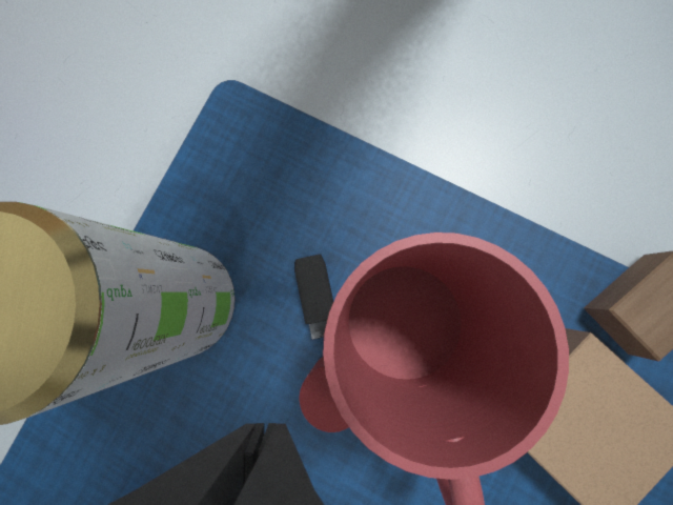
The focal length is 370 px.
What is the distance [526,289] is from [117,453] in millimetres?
242

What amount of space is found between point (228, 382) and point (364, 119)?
0.18 m

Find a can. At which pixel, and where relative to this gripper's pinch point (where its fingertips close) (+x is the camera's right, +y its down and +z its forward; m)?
(97,306), offset (-0.050, -0.036, 0.004)

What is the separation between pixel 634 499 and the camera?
17.5cm

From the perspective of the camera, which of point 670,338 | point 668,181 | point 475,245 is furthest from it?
point 668,181

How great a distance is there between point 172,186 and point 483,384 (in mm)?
206

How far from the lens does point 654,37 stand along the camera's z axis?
225 mm

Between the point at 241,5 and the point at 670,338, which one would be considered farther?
the point at 241,5

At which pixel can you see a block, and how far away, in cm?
(639,307), 18.5 cm

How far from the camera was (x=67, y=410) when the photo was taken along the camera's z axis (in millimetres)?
226

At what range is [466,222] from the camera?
0.22m

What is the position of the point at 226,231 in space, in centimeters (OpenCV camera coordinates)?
(-6.8, -1.3, 23.0)

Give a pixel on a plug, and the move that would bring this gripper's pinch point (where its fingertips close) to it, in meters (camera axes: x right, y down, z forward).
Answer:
(313, 293), offset (0.007, -0.028, 0.109)

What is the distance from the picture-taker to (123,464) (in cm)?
22.0

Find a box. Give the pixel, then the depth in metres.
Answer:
(606, 429), 0.179 metres

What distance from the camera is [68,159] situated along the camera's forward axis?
0.25 metres

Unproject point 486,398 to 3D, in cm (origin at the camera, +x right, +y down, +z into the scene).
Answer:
(5.6, 5.4, 13.9)

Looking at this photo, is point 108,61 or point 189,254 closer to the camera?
point 189,254

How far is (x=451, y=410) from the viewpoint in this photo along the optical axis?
14.7 centimetres

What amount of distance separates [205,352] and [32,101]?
20.8cm

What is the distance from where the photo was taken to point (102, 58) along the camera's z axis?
0.25 m

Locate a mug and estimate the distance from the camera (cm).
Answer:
(446, 359), 20.9 cm

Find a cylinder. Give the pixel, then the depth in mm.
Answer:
(320, 401), 177 mm
